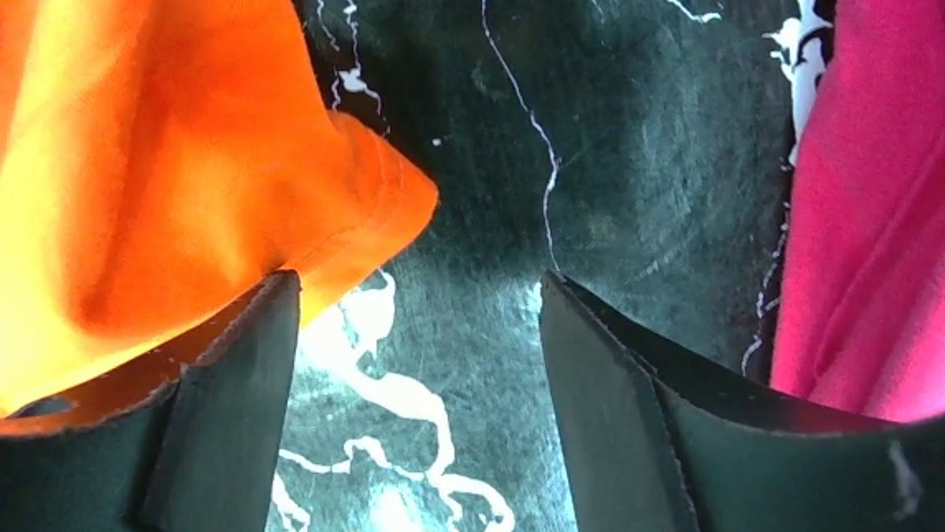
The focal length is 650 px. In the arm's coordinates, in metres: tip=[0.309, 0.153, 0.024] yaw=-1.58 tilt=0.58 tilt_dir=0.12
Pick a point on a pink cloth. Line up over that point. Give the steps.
Pink cloth: at (863, 311)
Spot straight below the gripper: (421, 262)
Gap right in the picture ≈ 0.096 m
Gap up in the picture ≈ 0.000 m
Picture right, in the arm's axes = (cos(yaw), sin(yaw)) = (cos(-1.58), sin(-1.58)) = (-0.009, -1.000)
Picture up, in the arm's axes = (-sin(yaw), cos(yaw)) = (1.000, -0.009)
Move = gap right × picture right + gap up × picture up = 0.096 × (-0.009, -1.000) + 0.000 × (1.000, -0.009) = (-0.001, -0.096) m
New position = tip + move = (0.309, 0.153) + (-0.001, -0.096) = (0.308, 0.057) m
Length of the move = √((-0.001)² + (-0.096)²) = 0.096 m
Lined up to begin with (within 0.02 m)? 0.096 ≥ 0.02, so no
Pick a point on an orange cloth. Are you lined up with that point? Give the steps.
Orange cloth: at (116, 147)
Spot straight below the gripper: (421, 262)
Gap right in the picture ≈ -0.055 m
Gap up in the picture ≈ 0.036 m
Picture right, in the arm's axes = (cos(yaw), sin(yaw)) = (cos(-1.58), sin(-1.58)) = (-0.009, -1.000)
Picture up, in the arm's axes = (-sin(yaw), cos(yaw)) = (1.000, -0.009)
Move = gap right × picture right + gap up × picture up = -0.055 × (-0.009, -1.000) + 0.036 × (1.000, -0.009) = (0.036, 0.055) m
New position = tip + move = (0.309, 0.153) + (0.036, 0.055) = (0.345, 0.208) m
Length of the move = √(0.036² + 0.055²) = 0.066 m
Lined up (within 0.02 m)? 0.066 ≥ 0.02, so no
